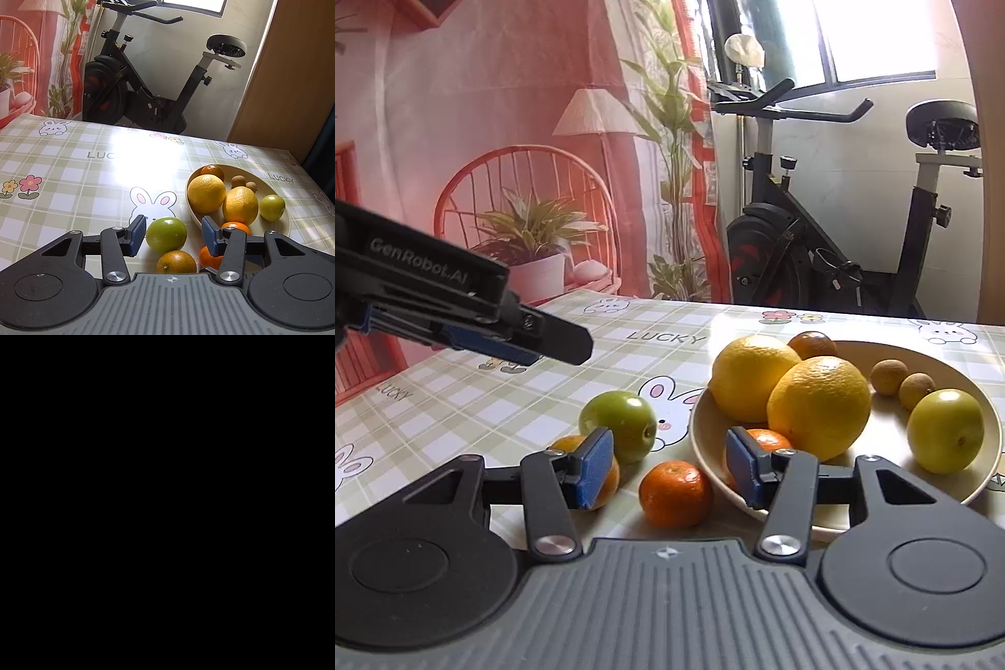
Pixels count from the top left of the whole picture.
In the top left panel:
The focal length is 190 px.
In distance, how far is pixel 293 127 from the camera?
0.568 m

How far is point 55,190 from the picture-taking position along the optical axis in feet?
0.837

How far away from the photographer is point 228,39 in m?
0.662

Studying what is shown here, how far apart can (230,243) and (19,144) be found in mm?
424

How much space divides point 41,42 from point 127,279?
2.510 ft

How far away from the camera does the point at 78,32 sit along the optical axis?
2.389ft

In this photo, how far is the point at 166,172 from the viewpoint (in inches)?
13.81

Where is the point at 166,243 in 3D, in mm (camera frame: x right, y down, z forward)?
(-1, 82, 197)

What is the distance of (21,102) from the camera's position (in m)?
0.480

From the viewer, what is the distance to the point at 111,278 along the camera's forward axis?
0.198 ft

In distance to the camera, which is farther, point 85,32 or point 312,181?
point 85,32

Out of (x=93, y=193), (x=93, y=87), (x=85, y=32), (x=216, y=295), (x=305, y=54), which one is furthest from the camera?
(x=93, y=87)

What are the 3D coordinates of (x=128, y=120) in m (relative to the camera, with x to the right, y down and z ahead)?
(-0.262, -0.323, 1.267)

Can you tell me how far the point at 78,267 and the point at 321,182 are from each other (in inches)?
29.06

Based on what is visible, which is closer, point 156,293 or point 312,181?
point 156,293

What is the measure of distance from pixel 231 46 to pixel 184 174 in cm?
70.8

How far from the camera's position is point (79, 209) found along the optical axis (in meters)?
0.242
